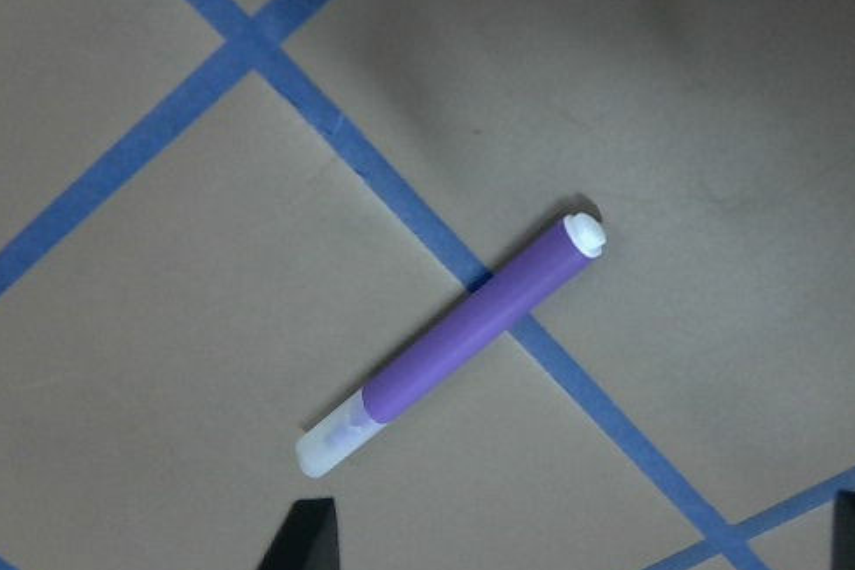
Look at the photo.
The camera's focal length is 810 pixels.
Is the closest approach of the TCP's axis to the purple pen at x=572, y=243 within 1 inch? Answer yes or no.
no
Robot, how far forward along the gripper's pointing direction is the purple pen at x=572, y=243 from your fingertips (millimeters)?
Close to 66 millimeters.
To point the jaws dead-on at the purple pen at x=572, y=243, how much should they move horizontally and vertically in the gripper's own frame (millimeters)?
Move 3 millimeters right and 45 millimeters up.
